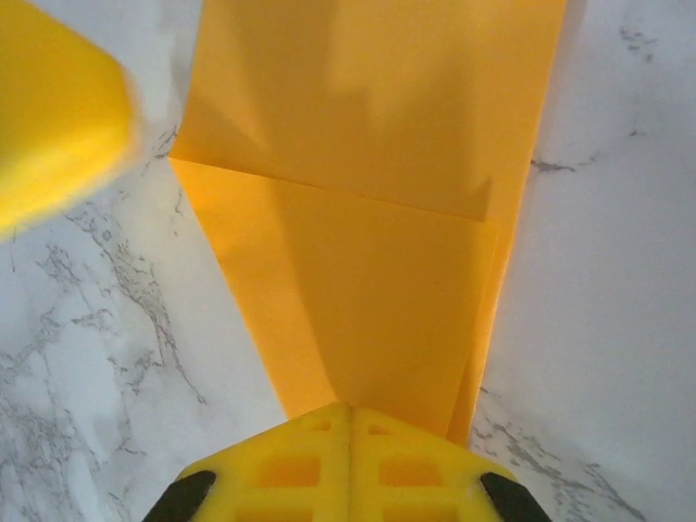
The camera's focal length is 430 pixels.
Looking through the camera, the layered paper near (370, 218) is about 9.2 cm away.
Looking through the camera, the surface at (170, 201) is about 13.1 cm away.
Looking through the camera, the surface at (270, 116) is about 10.7 cm away.
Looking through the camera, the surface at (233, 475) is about 6.3 cm away.
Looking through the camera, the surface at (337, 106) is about 9.6 cm away.
